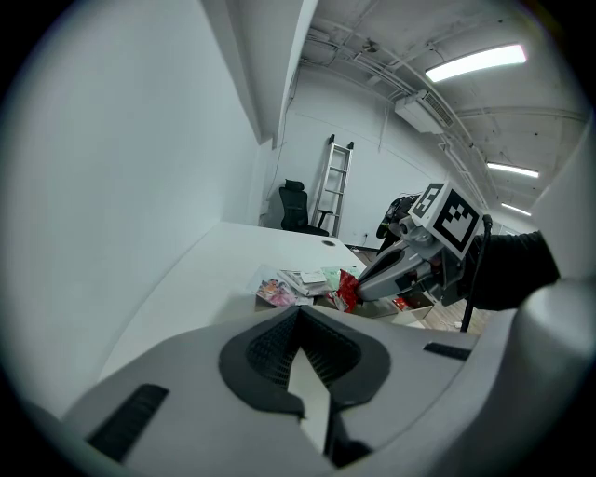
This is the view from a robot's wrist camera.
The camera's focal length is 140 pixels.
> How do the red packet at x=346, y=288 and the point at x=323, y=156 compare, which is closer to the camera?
The red packet at x=346, y=288
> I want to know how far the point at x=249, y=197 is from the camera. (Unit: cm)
142.3 centimetres
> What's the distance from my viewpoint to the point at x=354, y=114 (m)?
1.923 metres
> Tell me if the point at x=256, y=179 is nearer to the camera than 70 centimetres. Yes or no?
No
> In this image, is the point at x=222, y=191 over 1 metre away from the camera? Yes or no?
No
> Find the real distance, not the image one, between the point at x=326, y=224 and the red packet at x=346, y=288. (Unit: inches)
96.0 inches
